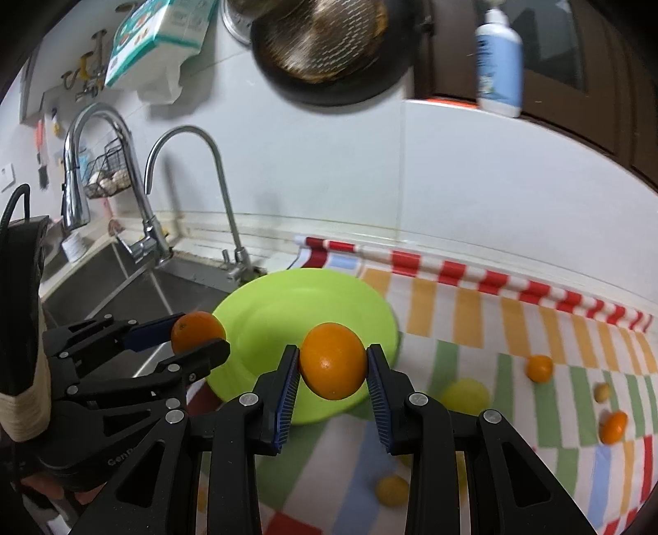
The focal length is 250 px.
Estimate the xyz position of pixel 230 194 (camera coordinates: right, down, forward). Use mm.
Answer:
(-191, -166, 430)

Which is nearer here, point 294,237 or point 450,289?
point 450,289

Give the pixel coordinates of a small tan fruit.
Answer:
(602,391)

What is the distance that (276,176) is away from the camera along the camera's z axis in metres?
0.373

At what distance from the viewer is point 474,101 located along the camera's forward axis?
24.5 cm

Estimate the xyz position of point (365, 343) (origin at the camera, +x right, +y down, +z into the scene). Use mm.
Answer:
(35, 63, 261)

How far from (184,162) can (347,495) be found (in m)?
0.594

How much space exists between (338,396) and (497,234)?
31.5 cm

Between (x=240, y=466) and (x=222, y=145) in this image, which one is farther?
(x=222, y=145)

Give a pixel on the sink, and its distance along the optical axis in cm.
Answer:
[123, 288], 42.1 cm

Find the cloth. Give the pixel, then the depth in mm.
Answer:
(452, 329), 278 mm

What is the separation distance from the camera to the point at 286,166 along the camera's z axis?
0.357 metres

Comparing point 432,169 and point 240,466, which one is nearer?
point 240,466

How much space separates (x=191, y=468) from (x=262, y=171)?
0.410 metres

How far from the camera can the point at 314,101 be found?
266mm

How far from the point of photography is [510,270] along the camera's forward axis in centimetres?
29.6

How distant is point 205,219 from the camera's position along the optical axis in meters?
0.488

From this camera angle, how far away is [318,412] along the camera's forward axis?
194 millimetres

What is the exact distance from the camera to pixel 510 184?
0.245m

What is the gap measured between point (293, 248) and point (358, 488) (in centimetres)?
36.2

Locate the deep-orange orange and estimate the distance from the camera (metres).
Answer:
(197, 329), 0.150 metres

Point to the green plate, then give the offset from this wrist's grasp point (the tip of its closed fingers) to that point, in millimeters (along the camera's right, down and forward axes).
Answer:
[287, 304], offset (-58, -9, 191)
